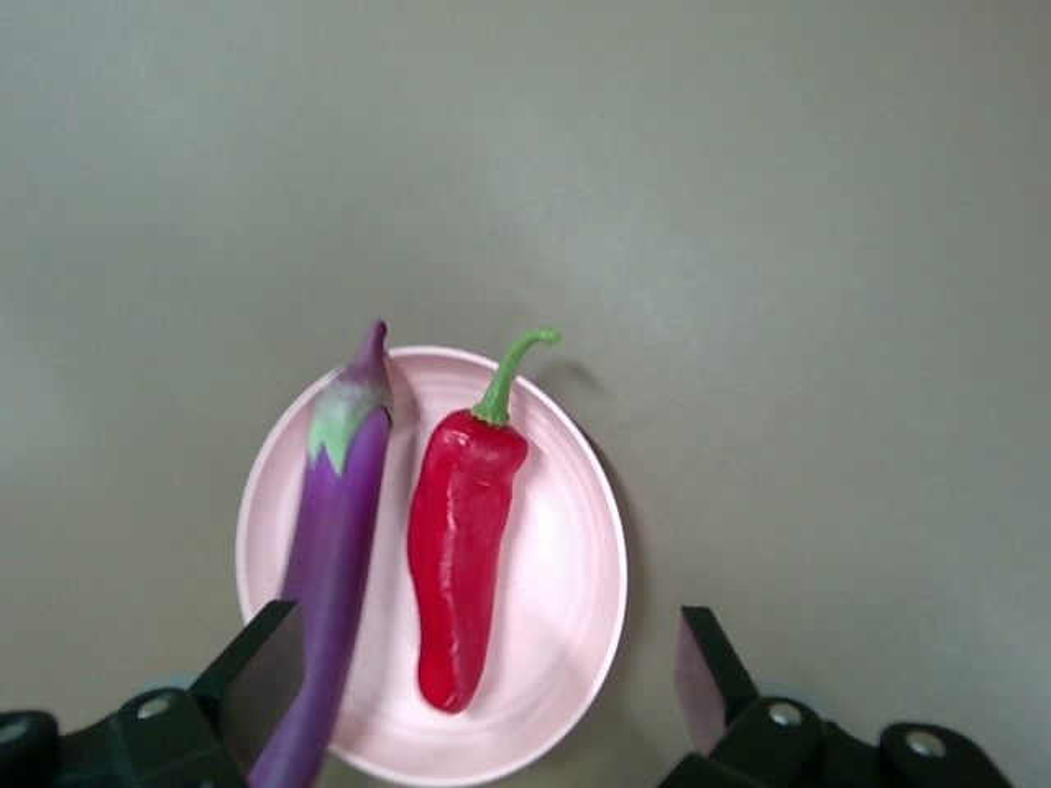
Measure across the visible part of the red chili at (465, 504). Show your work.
Actual span ≈ 14.6 cm
Endpoints: (423, 695), (496, 369)
Apparent span = √((496 - 423)² + (695 - 369)²) = 334 px
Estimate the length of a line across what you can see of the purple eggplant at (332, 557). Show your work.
Actual span ≈ 3.5 cm
Endpoints: (289, 550), (368, 563)
Apparent span = √((368 - 289)² + (563 - 550)²) = 80 px
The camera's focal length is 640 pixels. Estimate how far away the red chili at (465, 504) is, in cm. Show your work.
Distance from the camera = focal length · actual span / apparent span = 640 · 14.6 / 334 = 28.0 cm
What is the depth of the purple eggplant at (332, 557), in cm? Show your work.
Distance from the camera = focal length · actual span / apparent span = 640 · 3.5 / 80 = 28.0 cm
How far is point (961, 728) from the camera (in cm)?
24.3
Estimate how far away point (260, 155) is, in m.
0.36
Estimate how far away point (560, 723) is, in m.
0.27
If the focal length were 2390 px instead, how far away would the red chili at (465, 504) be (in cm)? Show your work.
Distance from the camera = focal length · actual span / apparent span = 2390 · 14.6 / 334 = 104.5 cm
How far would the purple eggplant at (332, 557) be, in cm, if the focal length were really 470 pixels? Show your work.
Distance from the camera = focal length · actual span / apparent span = 470 · 3.5 / 80 = 20.6 cm
